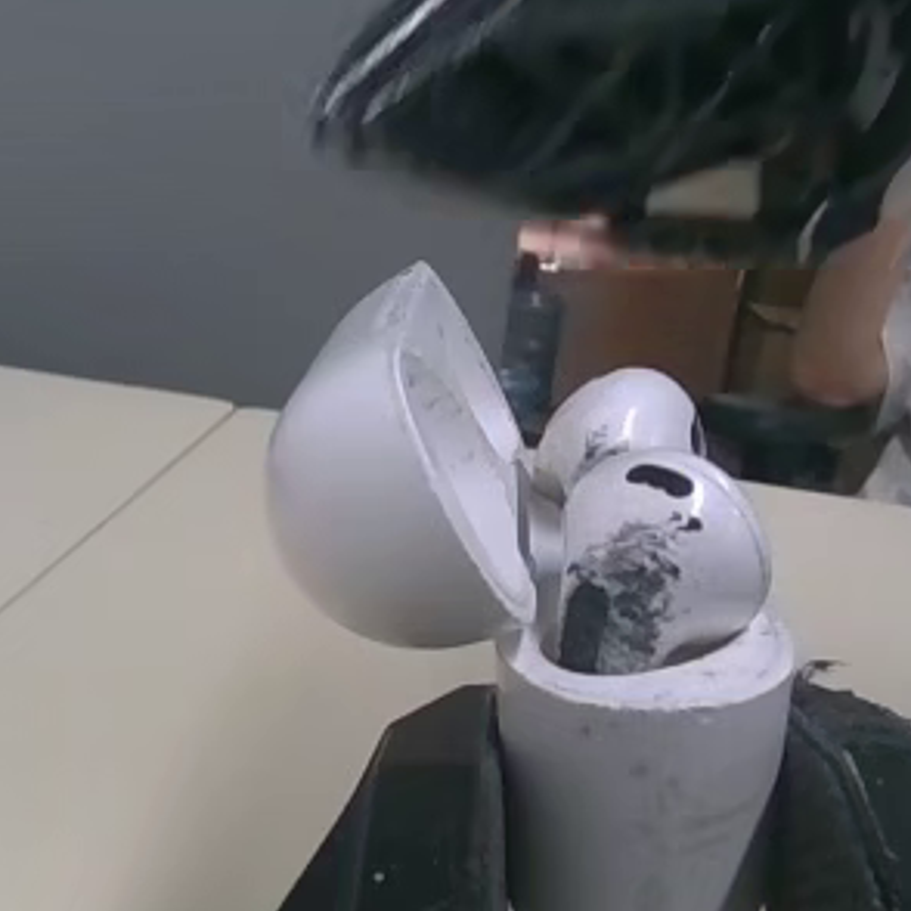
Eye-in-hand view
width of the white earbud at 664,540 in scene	0.014 m
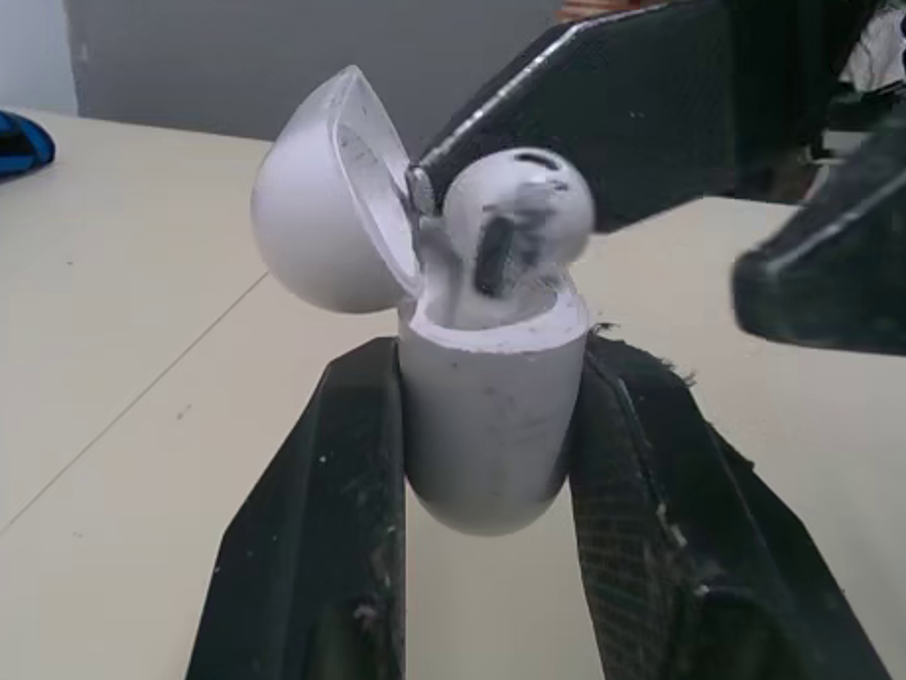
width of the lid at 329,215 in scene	0.015 m
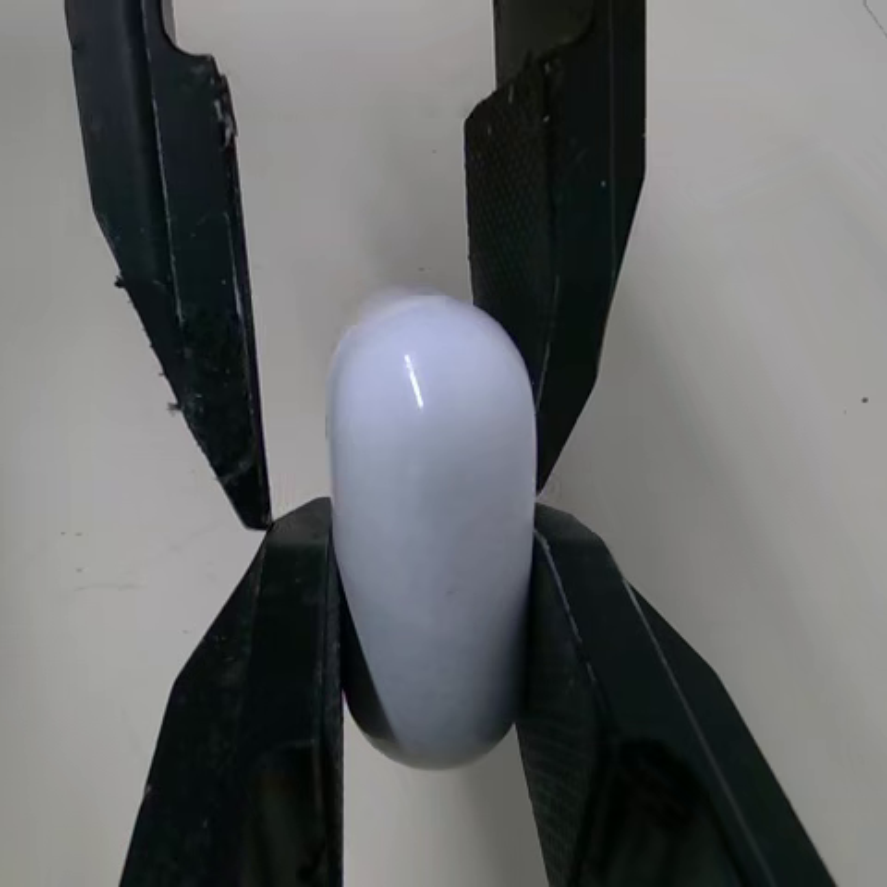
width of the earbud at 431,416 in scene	0.020 m
